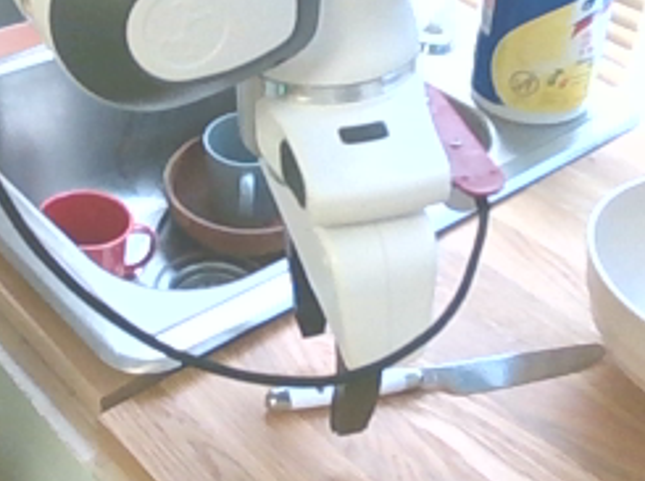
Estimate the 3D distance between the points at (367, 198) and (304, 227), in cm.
9.5
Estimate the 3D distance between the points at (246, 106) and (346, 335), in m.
0.118
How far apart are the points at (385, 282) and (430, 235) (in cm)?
2.8
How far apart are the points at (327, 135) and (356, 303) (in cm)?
7.4
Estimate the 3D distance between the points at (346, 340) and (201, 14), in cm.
16.3
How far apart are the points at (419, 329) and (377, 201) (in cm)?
6.8
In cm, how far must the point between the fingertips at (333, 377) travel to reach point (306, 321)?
4.2
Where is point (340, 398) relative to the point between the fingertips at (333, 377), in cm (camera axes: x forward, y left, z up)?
-6.5, 0.4, 0.0
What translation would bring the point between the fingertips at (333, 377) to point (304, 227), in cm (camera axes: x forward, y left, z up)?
-8.1, 2.5, 9.0
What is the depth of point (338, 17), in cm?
43.9
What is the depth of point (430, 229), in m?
0.449
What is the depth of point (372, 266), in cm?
44.8
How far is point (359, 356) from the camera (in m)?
0.467
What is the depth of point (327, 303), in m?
0.497
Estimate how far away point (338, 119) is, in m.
0.458
